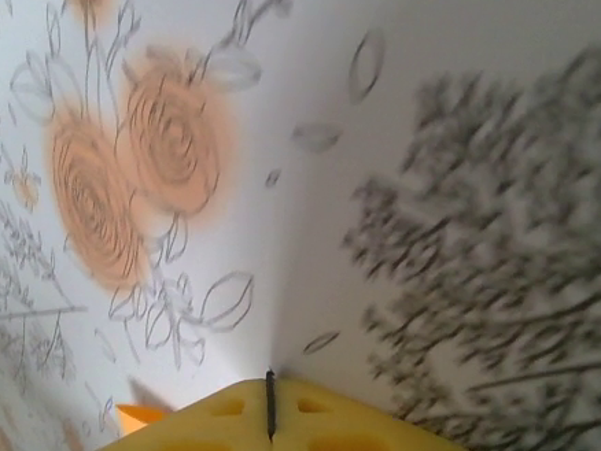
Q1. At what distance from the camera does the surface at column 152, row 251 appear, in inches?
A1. about 4.4 in

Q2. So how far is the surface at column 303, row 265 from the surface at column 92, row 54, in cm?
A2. about 6.2 cm

